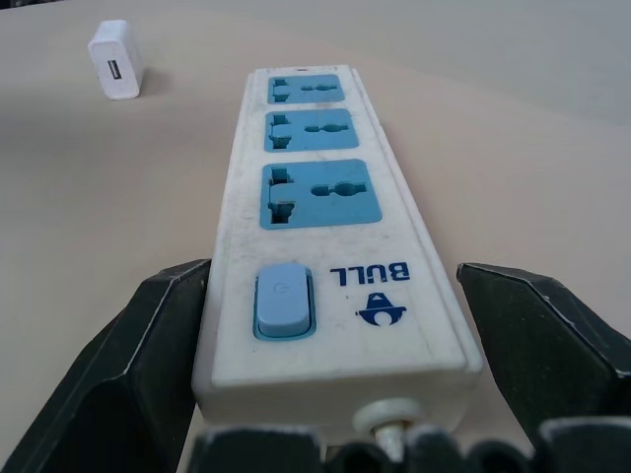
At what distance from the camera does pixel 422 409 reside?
0.249 feet

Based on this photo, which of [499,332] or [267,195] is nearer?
[499,332]

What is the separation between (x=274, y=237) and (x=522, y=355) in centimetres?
6.0

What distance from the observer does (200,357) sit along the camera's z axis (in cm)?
7.4

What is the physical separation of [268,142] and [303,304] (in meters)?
0.08

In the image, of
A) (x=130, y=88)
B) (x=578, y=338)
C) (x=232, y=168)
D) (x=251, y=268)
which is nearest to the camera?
(x=578, y=338)

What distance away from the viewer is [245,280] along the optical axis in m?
0.09

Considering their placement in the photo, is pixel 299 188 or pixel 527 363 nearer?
pixel 527 363

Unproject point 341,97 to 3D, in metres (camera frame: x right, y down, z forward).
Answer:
(0.013, -0.059, 0.164)

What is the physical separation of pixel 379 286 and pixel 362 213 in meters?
0.03

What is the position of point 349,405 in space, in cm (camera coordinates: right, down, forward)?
(0.8, 3.3, 7.5)

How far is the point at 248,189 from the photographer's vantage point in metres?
0.12

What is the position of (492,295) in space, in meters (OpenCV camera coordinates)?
(0.040, 0.013, 0.085)

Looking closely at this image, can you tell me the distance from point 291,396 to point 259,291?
21mm

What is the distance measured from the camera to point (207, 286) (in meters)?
0.09

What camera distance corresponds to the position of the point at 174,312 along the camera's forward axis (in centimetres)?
7.3

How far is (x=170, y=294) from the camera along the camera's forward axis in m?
0.07

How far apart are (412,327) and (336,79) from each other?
0.446 feet

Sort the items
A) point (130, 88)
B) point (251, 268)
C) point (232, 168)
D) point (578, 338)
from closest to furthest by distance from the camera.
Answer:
point (578, 338), point (251, 268), point (232, 168), point (130, 88)

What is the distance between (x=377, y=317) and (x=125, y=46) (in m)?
0.26

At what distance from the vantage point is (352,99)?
6.43 inches

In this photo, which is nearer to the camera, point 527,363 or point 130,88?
point 527,363

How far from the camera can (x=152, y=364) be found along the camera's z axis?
0.204 ft
